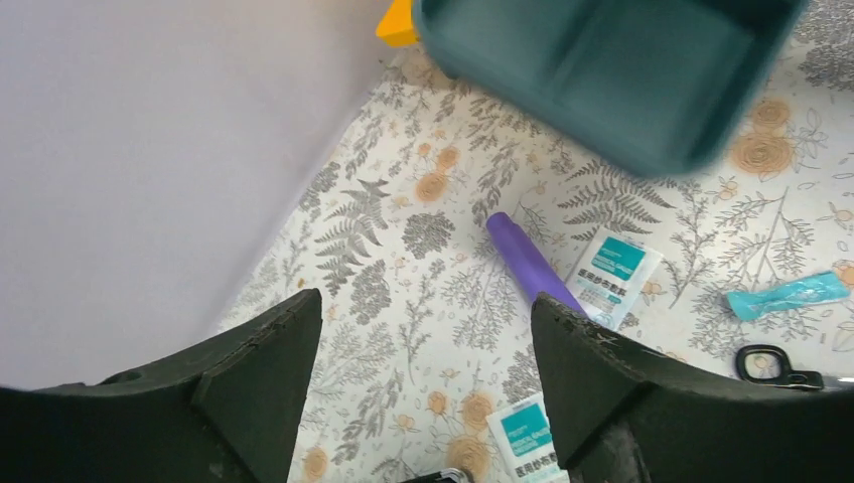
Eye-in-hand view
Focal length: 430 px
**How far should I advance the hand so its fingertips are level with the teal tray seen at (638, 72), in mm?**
123 mm

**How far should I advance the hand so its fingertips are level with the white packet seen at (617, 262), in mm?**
154 mm

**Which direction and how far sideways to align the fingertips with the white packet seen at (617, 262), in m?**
0.169 m to the right

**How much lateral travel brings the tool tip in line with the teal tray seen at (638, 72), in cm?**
10.7 cm to the right

